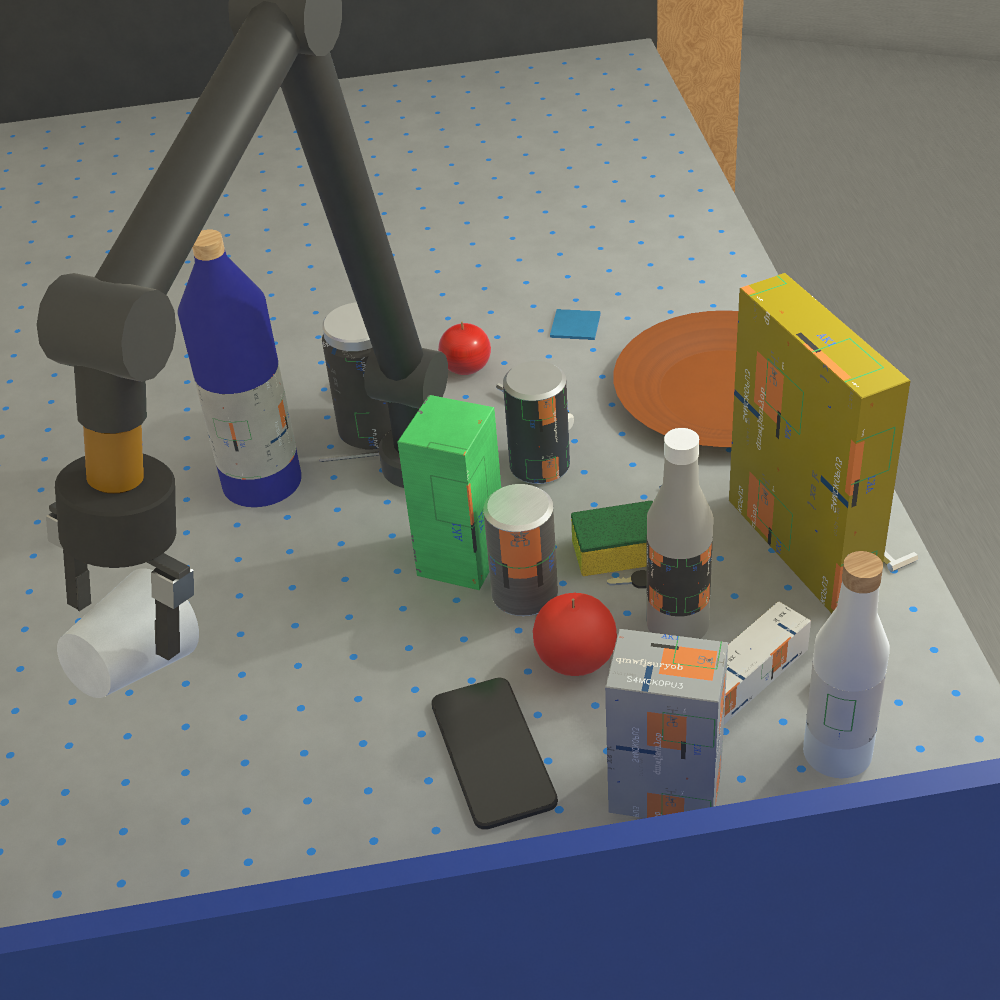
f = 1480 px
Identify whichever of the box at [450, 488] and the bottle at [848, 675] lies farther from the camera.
the box
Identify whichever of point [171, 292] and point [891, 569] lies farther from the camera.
point [171, 292]
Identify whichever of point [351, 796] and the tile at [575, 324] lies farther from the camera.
the tile at [575, 324]
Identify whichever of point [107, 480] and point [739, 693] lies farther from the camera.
point [739, 693]
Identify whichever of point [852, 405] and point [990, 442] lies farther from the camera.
point [990, 442]
